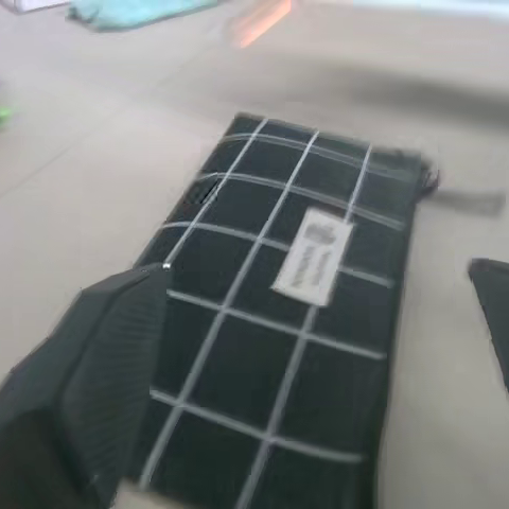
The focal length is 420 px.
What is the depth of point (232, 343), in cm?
16.5
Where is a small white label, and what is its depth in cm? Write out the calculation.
Pixel: (312, 249)
Opposite edges: (291, 246), (338, 268)
Apparent size = √((338 - 291)² + (268 - 246)²) = 52 px
Actual size ≈ 2.4 cm
Depth = focal length × actual size / apparent size = 420 × 2.4 / 52 = 19.4 cm
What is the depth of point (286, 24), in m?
0.493
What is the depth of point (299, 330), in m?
0.170
